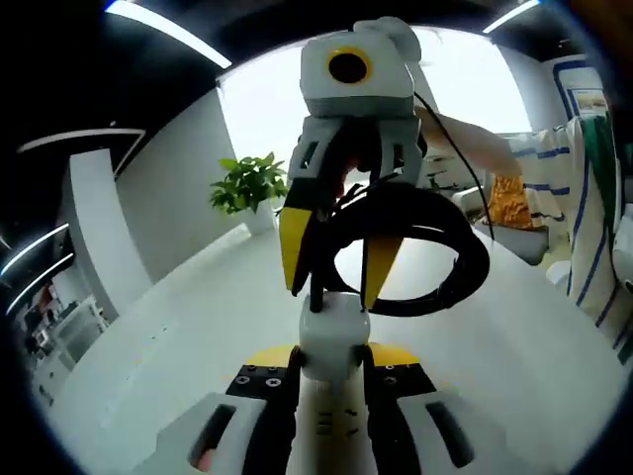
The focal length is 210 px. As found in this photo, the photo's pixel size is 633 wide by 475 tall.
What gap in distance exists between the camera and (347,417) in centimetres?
9.4

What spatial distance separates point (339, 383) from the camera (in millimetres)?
118

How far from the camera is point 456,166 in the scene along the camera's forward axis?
1872mm

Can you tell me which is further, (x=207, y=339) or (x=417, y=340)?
(x=207, y=339)

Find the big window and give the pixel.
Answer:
(297, 109)

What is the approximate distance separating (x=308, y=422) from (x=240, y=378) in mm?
62

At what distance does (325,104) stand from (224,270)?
535mm

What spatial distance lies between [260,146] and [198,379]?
2.402 m

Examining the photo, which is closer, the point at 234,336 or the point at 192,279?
the point at 234,336

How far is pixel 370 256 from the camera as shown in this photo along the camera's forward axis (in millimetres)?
107

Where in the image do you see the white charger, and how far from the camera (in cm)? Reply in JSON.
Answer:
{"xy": [332, 336], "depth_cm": 9.9}

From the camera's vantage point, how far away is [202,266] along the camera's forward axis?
2.274 ft

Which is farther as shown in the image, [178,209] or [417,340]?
[178,209]

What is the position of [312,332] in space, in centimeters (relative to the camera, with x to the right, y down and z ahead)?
(-0.7, 4.2, 10.0)

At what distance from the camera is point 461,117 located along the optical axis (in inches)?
70.10

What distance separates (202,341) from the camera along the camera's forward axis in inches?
9.86

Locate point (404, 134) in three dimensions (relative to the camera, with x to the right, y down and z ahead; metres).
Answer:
(0.053, -0.079, 0.120)

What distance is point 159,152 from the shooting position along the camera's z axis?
198.4cm

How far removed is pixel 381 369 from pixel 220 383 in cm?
18.9
